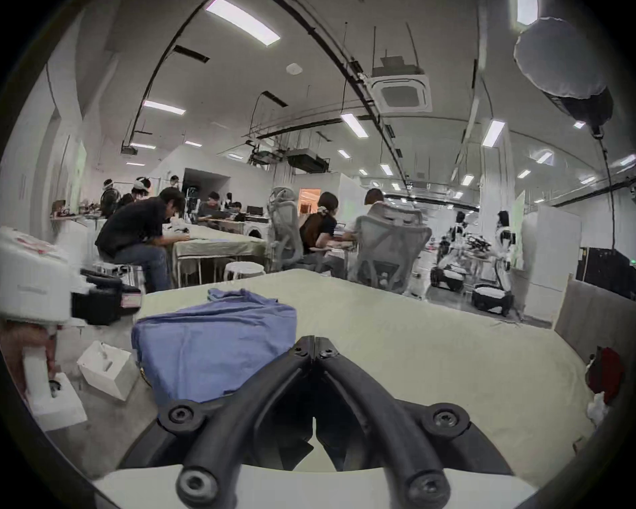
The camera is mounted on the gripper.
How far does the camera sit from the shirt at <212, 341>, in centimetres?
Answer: about 45.4 centimetres
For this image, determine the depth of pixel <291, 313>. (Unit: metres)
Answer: about 0.714 metres
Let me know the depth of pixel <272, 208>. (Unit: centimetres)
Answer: about 161.2 centimetres
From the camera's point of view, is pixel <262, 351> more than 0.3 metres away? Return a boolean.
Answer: true
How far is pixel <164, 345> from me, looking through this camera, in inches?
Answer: about 14.7 inches
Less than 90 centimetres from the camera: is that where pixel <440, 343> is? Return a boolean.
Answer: true
